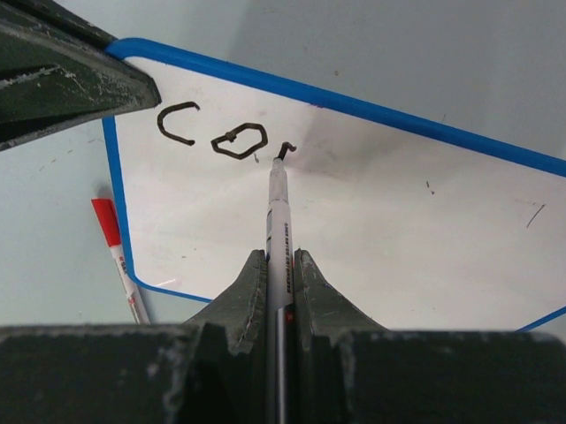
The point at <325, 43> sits 33 centimetres from the camera.
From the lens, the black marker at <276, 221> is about 15 centimetres away.
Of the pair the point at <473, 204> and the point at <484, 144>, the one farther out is the point at <473, 204>.
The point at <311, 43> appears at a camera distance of 33 centimetres.
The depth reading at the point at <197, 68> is 15 centimetres.
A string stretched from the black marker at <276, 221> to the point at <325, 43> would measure 24 centimetres.
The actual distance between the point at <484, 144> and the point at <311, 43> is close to 21 centimetres.
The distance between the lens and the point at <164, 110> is 16 centimetres.
